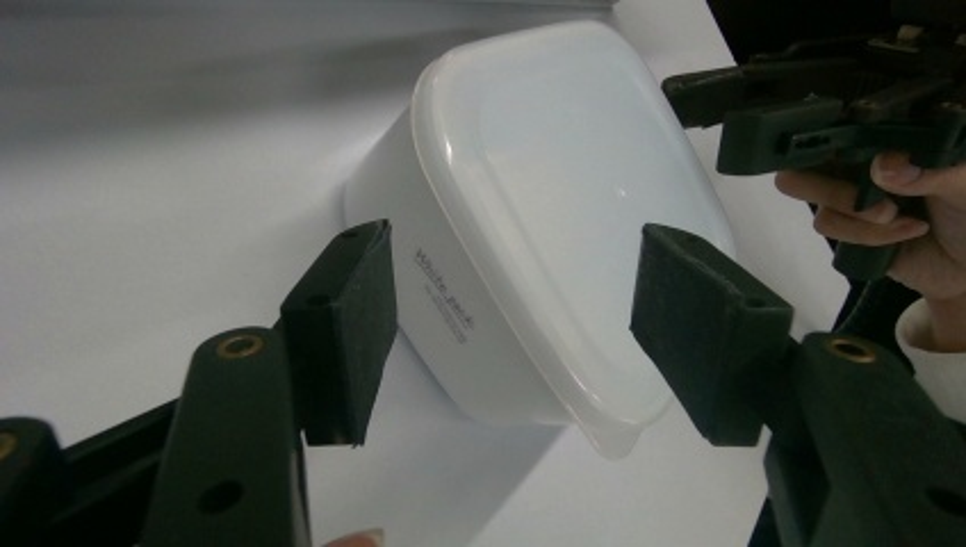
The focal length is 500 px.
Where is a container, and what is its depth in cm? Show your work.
Location: (531, 158)
Edge pixels: (449, 54), (645, 425)
Size in the image = √((645 − 449)² + (425 − 54)²) = 420 px
Physical size ≈ 10.5 cm
Distance from the camera = focal length × physical size ÷ size in the image = 500 × 10.5 ÷ 420 = 12.5 cm
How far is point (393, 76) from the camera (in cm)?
19.4
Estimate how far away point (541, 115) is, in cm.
13.9
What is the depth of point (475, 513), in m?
0.16
